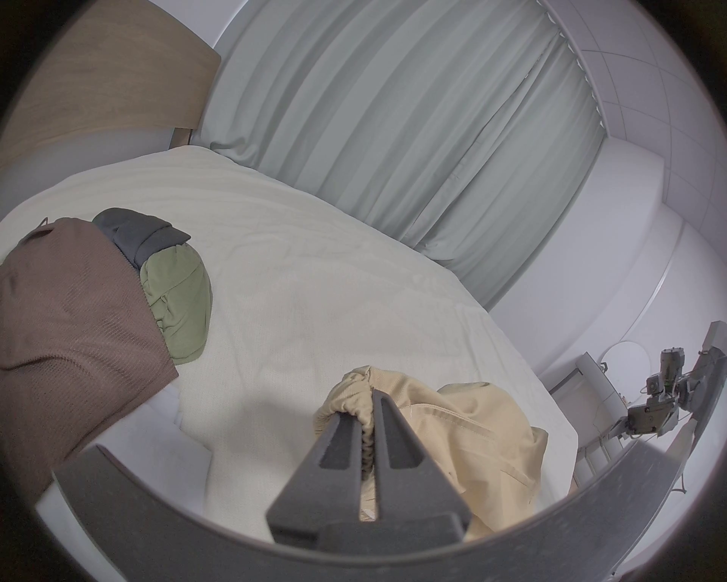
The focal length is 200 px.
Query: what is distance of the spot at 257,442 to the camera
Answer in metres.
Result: 0.135 metres
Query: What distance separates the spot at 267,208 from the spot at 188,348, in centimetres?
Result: 49.3 centimetres
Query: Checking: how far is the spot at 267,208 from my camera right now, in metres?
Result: 0.522 metres
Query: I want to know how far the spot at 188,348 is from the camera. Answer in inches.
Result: 5.9 inches
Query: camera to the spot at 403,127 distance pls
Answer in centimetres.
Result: 86.3 centimetres
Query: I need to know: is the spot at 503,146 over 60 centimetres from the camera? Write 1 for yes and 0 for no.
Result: 1
